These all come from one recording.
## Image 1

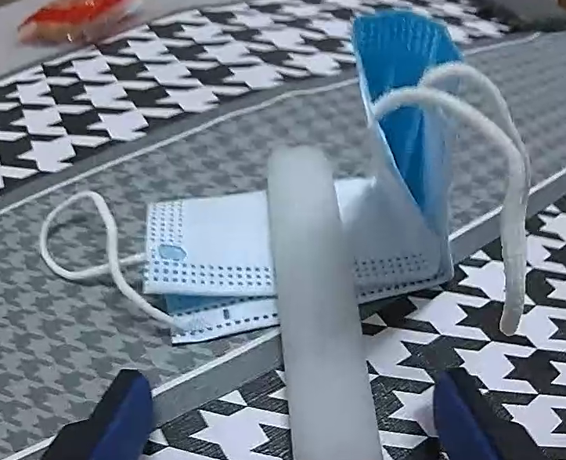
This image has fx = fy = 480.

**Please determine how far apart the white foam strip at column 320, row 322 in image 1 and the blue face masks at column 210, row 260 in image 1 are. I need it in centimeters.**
About 4.0 cm apart.

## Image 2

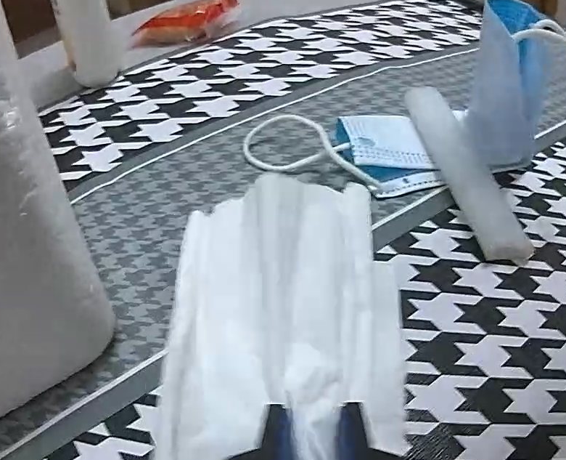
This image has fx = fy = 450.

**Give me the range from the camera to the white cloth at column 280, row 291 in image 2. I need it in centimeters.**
14.4 cm from the camera.

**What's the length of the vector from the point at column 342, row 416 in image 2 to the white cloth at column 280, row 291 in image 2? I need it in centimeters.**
About 4.8 cm apart.

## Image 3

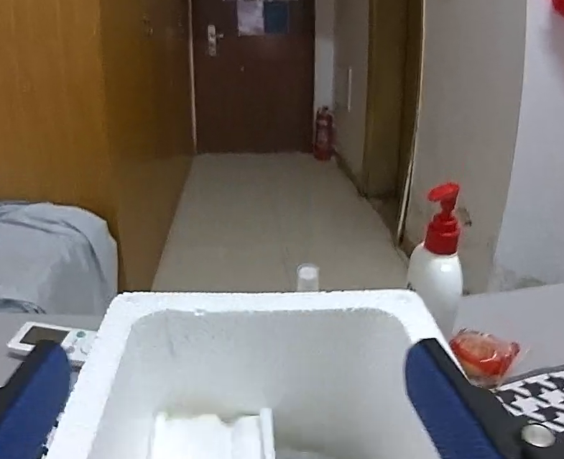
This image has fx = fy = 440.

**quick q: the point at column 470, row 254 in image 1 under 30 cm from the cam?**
yes

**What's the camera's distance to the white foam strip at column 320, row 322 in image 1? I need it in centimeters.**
It's roughly 13.2 cm from the lens.

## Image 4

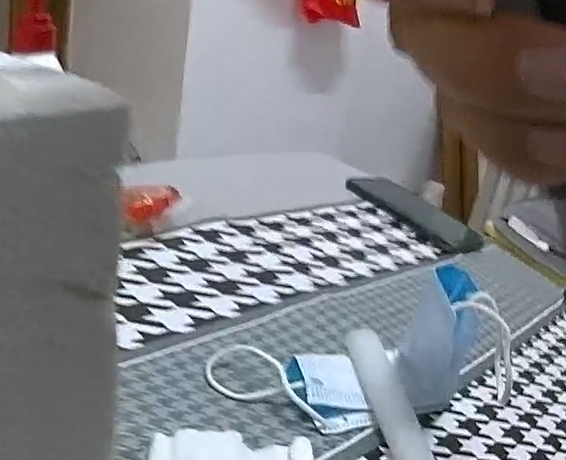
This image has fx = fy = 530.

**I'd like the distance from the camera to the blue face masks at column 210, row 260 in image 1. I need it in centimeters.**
The camera is 14.7 cm from the blue face masks at column 210, row 260 in image 1.

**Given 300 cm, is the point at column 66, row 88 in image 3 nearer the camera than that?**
yes

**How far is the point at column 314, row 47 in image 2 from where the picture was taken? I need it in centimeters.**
Estimated at 31.4 cm.

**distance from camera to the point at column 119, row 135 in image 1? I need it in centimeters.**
That's 20.8 cm.

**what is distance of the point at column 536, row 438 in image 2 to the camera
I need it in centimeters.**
The camera is 11.3 cm from the point at column 536, row 438 in image 2.

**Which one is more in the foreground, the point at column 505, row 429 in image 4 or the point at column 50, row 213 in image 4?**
That's the point at column 50, row 213 in image 4.

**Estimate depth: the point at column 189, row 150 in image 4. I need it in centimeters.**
Maybe 151.8 cm.

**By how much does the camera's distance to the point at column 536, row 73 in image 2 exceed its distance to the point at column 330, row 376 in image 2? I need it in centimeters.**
Depth difference is 3.0 cm.

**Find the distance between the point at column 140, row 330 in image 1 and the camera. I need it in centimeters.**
Roughly 14.2 cm from the viewpoint.

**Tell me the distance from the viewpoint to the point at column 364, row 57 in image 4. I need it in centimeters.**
Looks like 186.0 cm.

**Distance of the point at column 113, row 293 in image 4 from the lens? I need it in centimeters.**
I'd say 12.3 cm.

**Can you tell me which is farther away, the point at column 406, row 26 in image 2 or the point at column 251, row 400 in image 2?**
The point at column 406, row 26 in image 2 is the farther one.

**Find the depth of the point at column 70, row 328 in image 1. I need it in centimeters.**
I'd say 14.1 cm.

